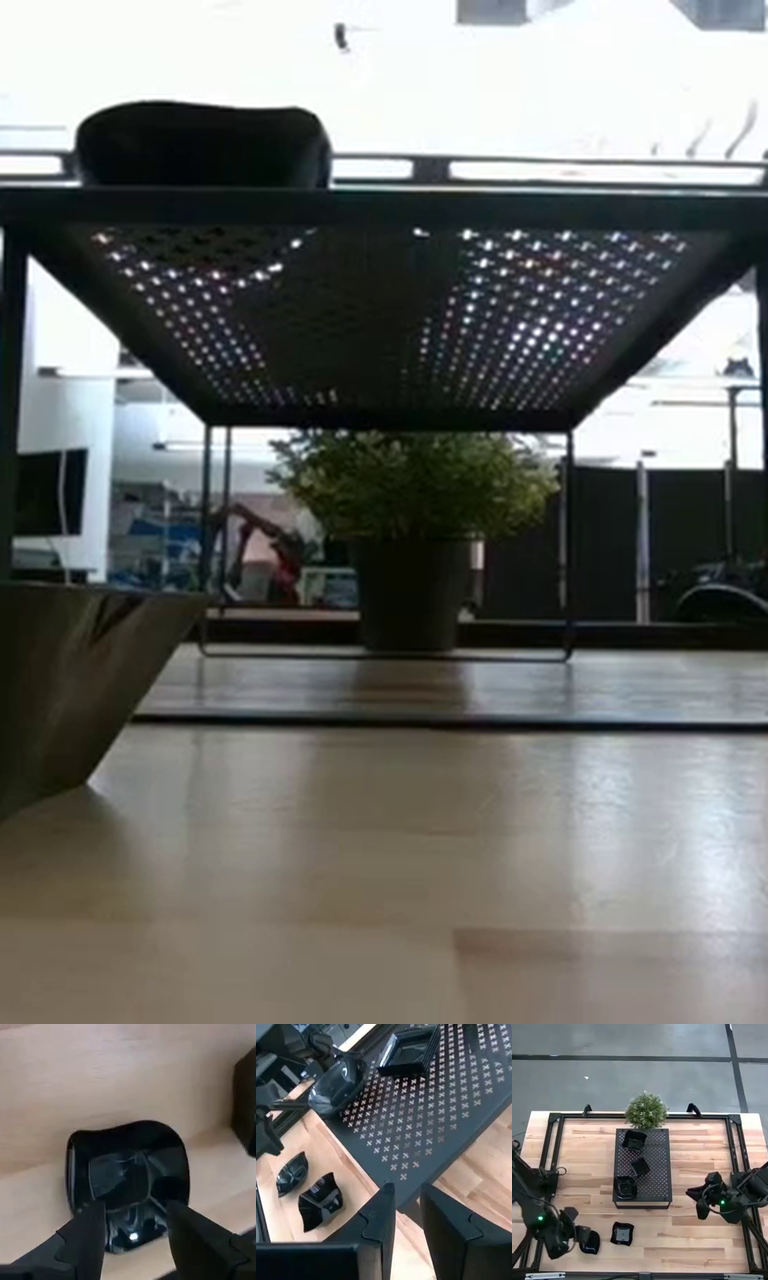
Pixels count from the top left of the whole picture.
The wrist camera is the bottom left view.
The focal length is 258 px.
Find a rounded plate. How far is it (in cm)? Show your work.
Pixel: (127, 1178)
Edge pixels: (67, 1197), (189, 1177)
Size in pixels = sqrt((189 - 67)^2 + (1197 - 1177)^2) = 124 px
Actual size ≈ 7.8 cm
Depth = focal length * actual size / size in pixels = 258 * 7.8 / 124 = 16.2 cm
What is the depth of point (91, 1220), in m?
0.083
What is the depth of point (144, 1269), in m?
0.228
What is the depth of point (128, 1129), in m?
0.151
